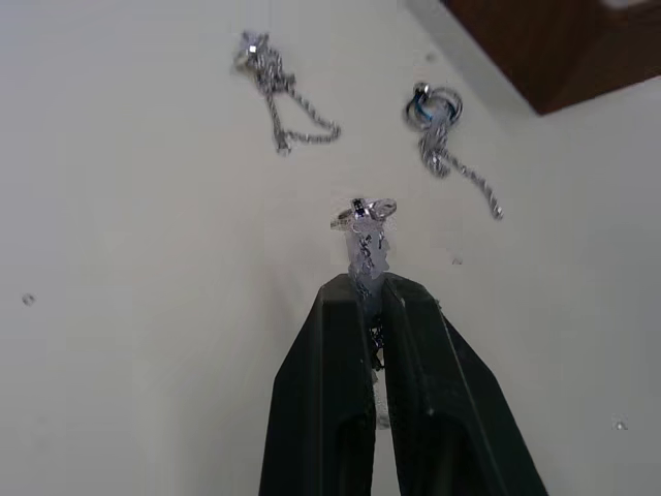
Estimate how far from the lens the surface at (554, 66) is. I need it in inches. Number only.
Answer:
6.8
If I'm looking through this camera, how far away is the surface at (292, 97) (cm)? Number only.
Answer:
18.9
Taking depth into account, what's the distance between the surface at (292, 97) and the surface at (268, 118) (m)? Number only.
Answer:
0.017
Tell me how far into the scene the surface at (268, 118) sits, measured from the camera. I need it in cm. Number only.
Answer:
18.3
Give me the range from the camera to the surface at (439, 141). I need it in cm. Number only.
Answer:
17.9
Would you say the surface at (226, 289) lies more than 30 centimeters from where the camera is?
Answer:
no
